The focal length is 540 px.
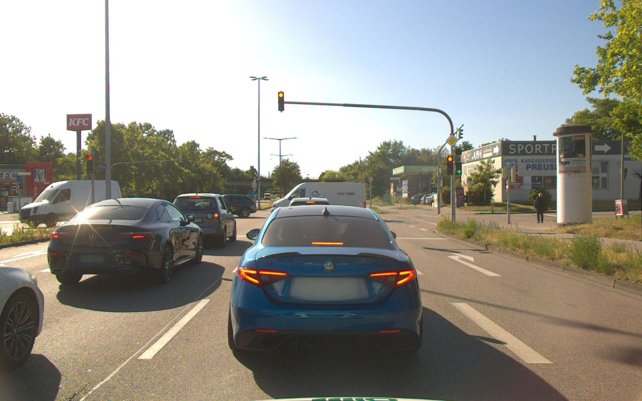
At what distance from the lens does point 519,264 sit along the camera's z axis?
13.1 metres

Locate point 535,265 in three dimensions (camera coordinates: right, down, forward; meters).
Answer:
(5.04, 1.56, 12.99)

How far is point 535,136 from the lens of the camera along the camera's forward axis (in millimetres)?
55534

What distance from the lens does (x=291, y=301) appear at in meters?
4.59

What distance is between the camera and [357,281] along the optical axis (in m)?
4.59

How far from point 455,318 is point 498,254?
29.6ft

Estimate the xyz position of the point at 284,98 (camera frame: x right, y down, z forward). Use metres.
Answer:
(-1.89, -4.27, 24.35)

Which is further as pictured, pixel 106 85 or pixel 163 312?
pixel 106 85

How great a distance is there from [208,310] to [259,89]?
55.8 m

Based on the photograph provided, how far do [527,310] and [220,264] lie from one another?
22.9ft

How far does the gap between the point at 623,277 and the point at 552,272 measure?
1.80 metres

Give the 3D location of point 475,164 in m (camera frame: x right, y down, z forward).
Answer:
(17.79, -3.73, 64.14)

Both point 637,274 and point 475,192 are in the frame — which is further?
point 475,192

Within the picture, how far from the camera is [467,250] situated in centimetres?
1630

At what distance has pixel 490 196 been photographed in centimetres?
5460

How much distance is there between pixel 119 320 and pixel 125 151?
6929 cm

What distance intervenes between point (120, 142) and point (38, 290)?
7071cm

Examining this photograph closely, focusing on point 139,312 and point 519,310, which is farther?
point 519,310

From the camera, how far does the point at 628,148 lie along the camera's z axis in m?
16.9

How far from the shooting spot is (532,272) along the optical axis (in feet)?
38.3

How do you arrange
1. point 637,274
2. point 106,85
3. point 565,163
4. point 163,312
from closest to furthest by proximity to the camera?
point 163,312, point 637,274, point 565,163, point 106,85

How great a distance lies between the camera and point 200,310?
288 inches

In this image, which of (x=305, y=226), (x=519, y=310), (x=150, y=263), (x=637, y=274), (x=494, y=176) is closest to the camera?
(x=305, y=226)
